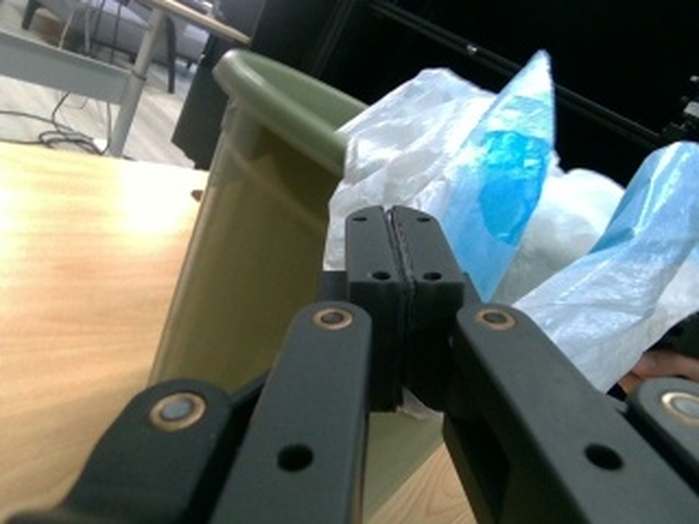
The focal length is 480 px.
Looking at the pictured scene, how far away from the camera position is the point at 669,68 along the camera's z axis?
3.616 feet

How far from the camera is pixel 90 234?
0.400m

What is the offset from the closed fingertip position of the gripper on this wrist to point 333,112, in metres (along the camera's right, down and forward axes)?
(-0.017, -0.092, 0.200)

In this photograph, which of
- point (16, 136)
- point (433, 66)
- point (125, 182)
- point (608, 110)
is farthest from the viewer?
point (16, 136)

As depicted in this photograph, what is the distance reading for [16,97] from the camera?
2138 mm

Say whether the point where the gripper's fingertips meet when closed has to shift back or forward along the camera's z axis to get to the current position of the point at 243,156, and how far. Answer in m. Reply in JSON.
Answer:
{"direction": "forward", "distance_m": 0.072}

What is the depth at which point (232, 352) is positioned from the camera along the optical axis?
0.678 ft

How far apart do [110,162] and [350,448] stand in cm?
57.4

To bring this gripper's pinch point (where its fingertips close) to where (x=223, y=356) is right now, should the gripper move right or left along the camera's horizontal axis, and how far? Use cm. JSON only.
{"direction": "left", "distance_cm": 6.2}

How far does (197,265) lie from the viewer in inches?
8.34

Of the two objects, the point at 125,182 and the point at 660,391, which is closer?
the point at 660,391

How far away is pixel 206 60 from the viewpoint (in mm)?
2063

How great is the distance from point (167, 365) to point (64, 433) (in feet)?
0.201

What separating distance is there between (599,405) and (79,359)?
300 mm

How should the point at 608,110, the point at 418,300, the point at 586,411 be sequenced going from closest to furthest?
the point at 586,411 → the point at 418,300 → the point at 608,110

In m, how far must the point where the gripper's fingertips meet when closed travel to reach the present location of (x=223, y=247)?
0.106

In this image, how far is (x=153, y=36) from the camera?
1.846 metres

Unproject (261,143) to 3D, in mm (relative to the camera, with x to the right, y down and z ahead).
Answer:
(-32, -44, 174)

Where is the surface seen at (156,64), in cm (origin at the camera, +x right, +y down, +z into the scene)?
(-144.4, -147.9, 355.1)

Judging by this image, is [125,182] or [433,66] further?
[433,66]

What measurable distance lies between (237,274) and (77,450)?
133 mm

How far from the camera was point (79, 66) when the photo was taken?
1.773m

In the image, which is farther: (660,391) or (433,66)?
(433,66)

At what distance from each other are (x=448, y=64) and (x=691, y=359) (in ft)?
4.197

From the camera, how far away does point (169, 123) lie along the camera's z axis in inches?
116.29

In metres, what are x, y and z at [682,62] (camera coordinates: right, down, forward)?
(0.780, -0.468, 1.085)
